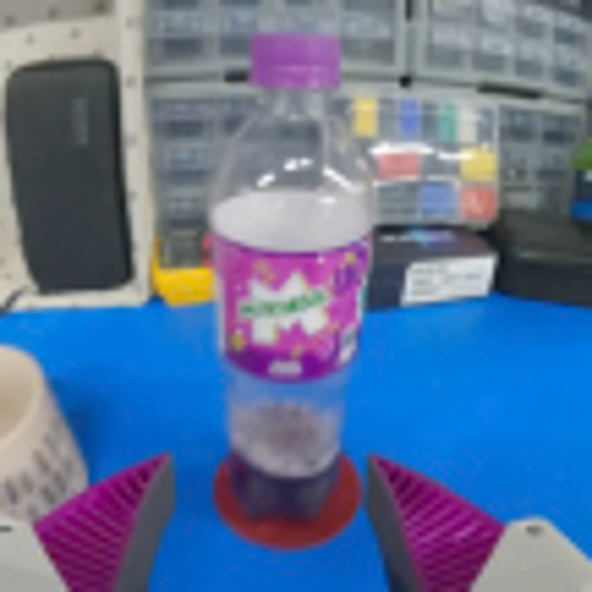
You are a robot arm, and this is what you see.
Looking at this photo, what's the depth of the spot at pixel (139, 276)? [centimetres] 42.9 cm
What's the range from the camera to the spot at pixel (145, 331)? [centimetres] 40.5 cm
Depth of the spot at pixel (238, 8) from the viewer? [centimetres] 40.4 cm
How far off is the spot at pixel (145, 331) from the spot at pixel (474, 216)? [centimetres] 35.3 cm
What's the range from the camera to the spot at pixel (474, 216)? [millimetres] 487 mm
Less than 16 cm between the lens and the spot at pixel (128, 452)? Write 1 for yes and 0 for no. 0
